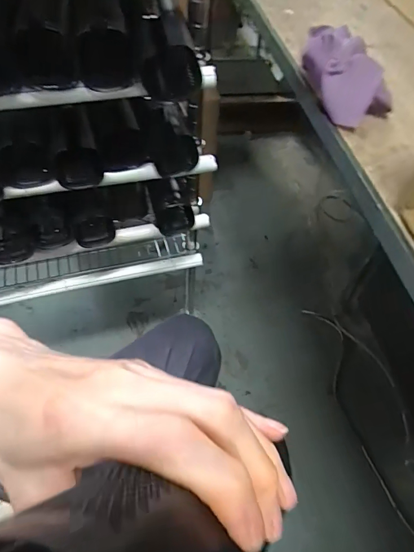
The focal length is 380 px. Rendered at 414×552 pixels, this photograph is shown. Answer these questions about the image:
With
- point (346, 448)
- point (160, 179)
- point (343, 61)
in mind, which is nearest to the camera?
point (343, 61)

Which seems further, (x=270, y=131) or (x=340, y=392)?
(x=270, y=131)

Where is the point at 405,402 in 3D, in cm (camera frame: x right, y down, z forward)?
(49.1, 31.1, 94.6)

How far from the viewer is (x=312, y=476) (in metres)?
0.97

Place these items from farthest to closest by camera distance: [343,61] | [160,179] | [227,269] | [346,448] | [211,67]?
1. [227,269]
2. [346,448]
3. [160,179]
4. [211,67]
5. [343,61]

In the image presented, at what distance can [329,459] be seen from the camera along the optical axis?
3.197 feet

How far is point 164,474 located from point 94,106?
46.3 centimetres

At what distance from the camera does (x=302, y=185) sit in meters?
1.46

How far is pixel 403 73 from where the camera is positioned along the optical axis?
0.53 m

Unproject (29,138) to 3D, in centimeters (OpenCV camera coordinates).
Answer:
(-22.3, -17.3, 48.0)

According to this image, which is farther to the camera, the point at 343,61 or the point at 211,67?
the point at 211,67

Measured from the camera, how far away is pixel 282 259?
120.1 centimetres

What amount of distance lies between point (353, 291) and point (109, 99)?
878mm

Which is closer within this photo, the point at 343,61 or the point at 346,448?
the point at 343,61

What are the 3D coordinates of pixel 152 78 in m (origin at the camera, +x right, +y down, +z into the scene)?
(-0.064, -0.232, 0.450)

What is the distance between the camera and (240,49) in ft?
5.00

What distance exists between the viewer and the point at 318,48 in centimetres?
43.0

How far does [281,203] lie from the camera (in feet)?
5.03

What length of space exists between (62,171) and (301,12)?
0.49m

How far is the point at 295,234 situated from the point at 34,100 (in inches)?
36.91

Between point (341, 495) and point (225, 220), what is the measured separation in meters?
1.05

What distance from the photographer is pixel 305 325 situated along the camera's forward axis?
1095 mm

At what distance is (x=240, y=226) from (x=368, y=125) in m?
1.16
